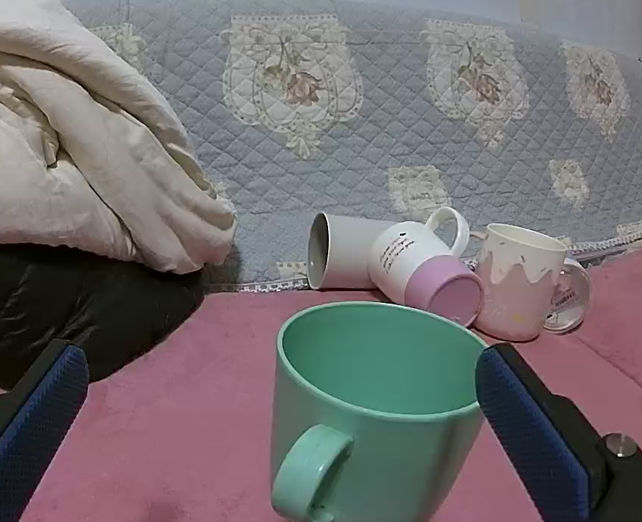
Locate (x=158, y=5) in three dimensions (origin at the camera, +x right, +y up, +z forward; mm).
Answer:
(-218, 346, 530)

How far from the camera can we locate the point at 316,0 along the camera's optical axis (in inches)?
23.07

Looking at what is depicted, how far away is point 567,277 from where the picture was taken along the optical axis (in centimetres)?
43.2

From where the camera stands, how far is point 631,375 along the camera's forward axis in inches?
13.40

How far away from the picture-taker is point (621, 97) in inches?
28.45

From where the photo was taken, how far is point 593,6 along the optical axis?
74.7 cm

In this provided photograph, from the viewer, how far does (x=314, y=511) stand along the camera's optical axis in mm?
148

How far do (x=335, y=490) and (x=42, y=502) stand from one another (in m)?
0.14

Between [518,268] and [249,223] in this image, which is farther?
[249,223]

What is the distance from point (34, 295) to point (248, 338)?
16.9 cm

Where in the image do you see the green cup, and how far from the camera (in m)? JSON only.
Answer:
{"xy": [374, 422], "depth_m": 0.141}

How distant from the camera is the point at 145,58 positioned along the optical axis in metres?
0.53

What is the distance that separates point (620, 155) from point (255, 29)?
685 mm

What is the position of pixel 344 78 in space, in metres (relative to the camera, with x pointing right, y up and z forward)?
(0.035, 0.248, 0.595)

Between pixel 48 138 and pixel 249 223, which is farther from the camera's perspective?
pixel 249 223

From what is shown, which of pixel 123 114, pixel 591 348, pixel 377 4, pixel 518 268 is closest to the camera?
pixel 123 114

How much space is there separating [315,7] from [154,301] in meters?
0.47

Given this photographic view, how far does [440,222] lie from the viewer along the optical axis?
1.502ft
